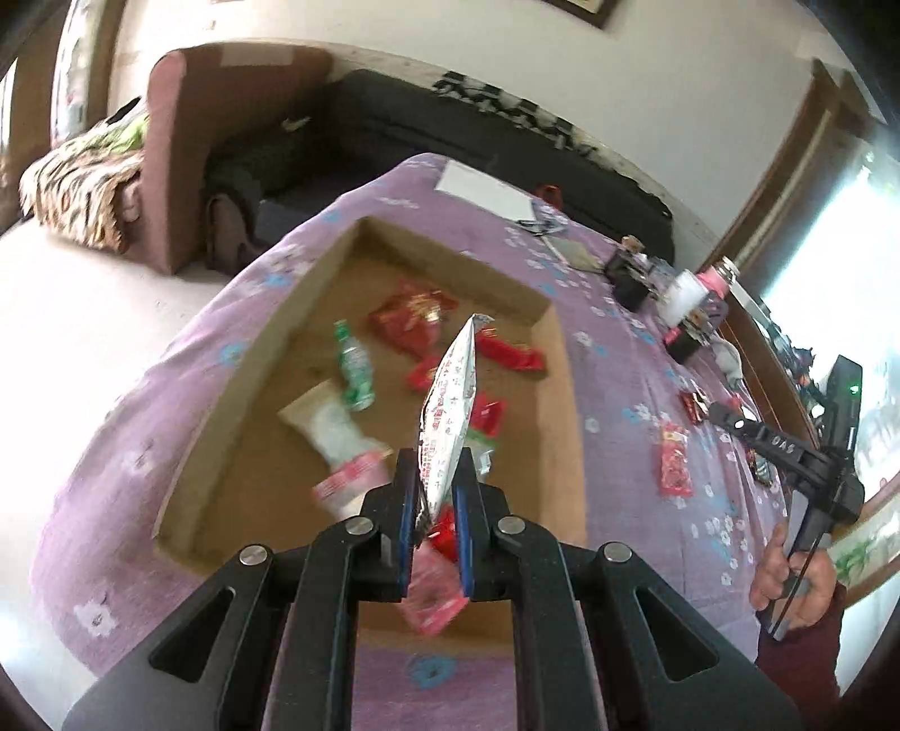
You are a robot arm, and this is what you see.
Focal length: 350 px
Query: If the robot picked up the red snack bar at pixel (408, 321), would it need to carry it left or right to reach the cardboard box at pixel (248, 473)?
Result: left
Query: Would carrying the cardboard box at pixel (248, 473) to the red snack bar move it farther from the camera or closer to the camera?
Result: farther
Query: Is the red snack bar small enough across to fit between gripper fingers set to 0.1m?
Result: yes
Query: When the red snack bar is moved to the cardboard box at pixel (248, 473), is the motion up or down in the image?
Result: down
